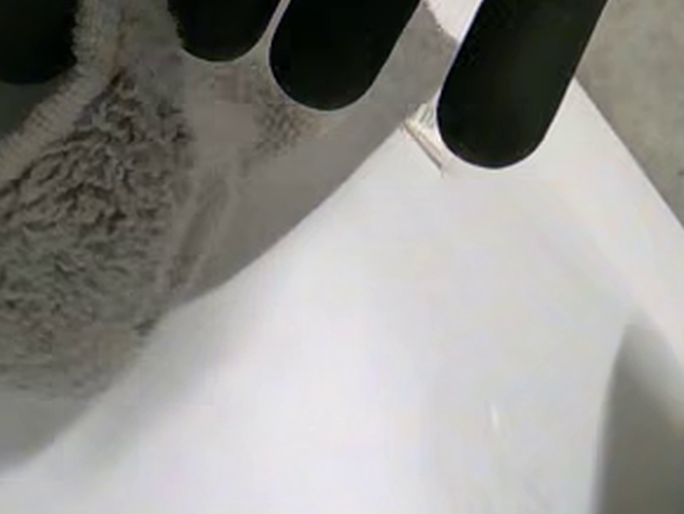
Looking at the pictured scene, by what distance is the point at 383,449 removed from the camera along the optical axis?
10.44 inches

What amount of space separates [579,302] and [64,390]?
0.282 meters

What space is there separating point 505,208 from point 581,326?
0.057 m

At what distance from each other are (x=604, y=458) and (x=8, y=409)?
24.9cm

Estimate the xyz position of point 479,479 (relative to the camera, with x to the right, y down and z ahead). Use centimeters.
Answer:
(3.9, 6.5, 29.5)

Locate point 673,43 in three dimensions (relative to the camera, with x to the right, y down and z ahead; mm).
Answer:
(208, -136, 610)

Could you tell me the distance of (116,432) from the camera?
0.644 ft

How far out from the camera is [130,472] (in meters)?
0.194

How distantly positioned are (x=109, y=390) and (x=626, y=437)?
248mm

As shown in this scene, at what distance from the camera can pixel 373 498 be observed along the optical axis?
0.829ft

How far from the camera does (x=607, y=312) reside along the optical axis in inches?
17.49

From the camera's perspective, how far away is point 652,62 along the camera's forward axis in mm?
619

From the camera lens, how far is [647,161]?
64.1cm

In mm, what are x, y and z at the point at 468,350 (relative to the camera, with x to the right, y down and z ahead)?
(41, 30, 329)

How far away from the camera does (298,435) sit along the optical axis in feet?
0.791

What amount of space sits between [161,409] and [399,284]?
0.410ft

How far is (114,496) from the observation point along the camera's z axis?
0.188 meters

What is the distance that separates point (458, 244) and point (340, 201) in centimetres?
6.9

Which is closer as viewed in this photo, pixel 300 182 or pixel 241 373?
pixel 241 373
